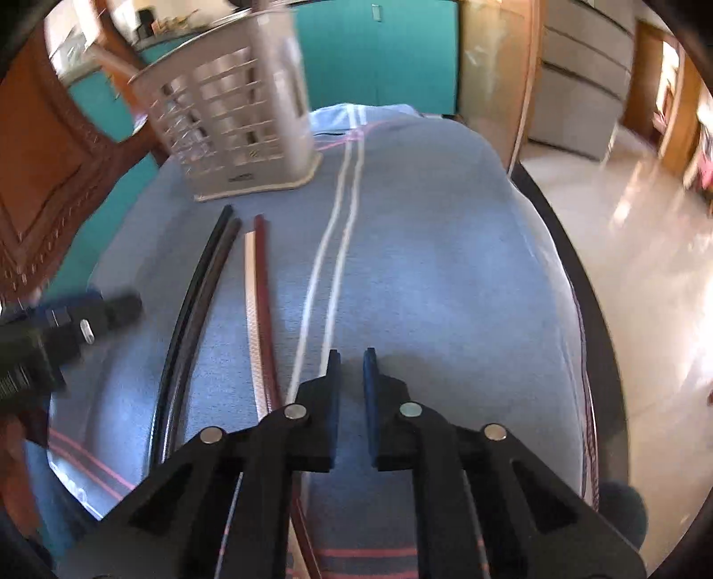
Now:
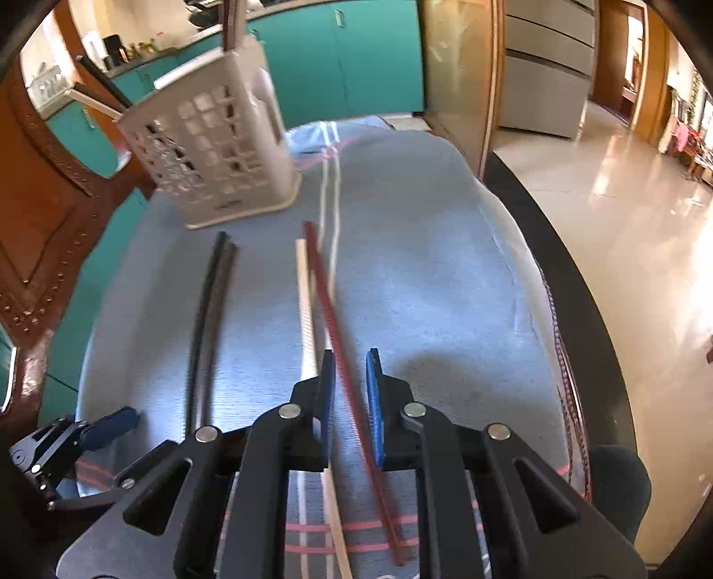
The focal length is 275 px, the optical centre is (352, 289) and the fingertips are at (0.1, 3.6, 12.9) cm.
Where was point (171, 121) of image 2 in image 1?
[187, 83]
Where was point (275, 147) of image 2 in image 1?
[295, 120]
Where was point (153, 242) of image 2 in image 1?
[157, 211]
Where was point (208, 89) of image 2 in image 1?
[229, 51]
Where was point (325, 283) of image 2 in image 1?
[331, 272]
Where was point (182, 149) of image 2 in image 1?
[196, 114]
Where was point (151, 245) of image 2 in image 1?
[154, 214]
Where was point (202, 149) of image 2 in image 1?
[217, 116]
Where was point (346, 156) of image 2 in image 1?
[372, 139]
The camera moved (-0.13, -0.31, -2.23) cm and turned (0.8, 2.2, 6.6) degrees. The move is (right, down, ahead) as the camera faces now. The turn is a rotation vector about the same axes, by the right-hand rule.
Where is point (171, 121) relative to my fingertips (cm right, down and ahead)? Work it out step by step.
Same point in image 1: (187, 83)
Lens distortion: too large to triangulate
Depth ≈ 15.8 cm
Right of the camera ≈ -15.0 cm
Down from the camera ≈ -13.9 cm
From the fingertips = (right, down, depth) - fingertips = (-15.0, -13.9, 15.8) - (0.1, 3.6, 12.9) = (-15.1, -17.5, 2.9) cm
Would the fingertips close on that exact spot? no
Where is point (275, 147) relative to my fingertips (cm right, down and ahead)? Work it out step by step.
Same point in image 1: (295, 120)
Lens distortion: too large to triangulate
Depth ≈ 21.0 cm
Right of the camera ≈ -6.8 cm
Down from the camera ≈ -12.4 cm
From the fingertips = (right, down, depth) - fingertips = (-6.8, -12.4, 21.0) - (0.1, 3.6, 12.9) = (-6.9, -16.0, 8.1) cm
Would the fingertips close on that exact spot? no
